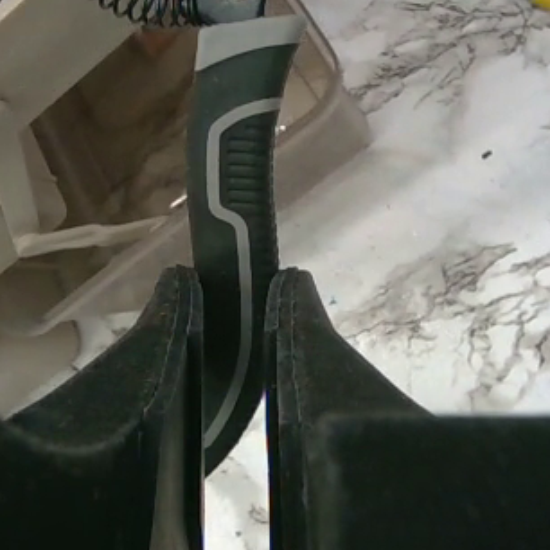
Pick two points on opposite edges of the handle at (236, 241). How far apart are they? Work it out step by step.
True size: about 1.7 cm
Edges: (191, 237), (275, 246)
Size in pixels = sqrt((275 - 191)^2 + (246 - 237)^2) = 84 px
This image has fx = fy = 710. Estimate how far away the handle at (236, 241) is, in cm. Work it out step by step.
Depth = focal length * true size / size in pixels = 710 * 1.7 / 84 = 14.4 cm
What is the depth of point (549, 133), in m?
0.365
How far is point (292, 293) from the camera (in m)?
0.125
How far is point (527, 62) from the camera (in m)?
0.376
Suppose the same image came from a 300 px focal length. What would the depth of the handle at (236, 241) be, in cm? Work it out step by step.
Depth = focal length * true size / size in pixels = 300 * 1.7 / 84 = 6.1 cm
